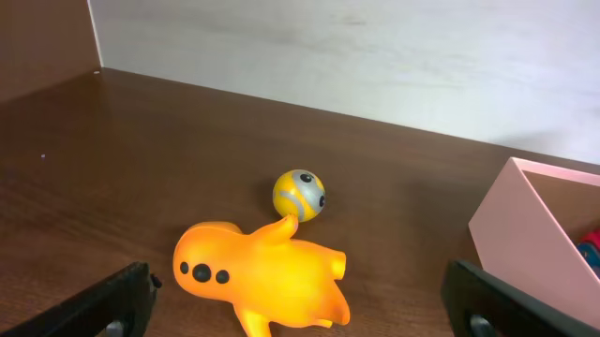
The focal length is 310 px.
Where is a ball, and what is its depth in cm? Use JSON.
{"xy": [298, 191], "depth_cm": 30.6}
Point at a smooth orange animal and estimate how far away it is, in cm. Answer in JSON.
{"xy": [261, 271], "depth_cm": 21.4}
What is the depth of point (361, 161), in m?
0.468
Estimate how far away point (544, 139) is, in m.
0.567
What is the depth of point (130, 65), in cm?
64.0
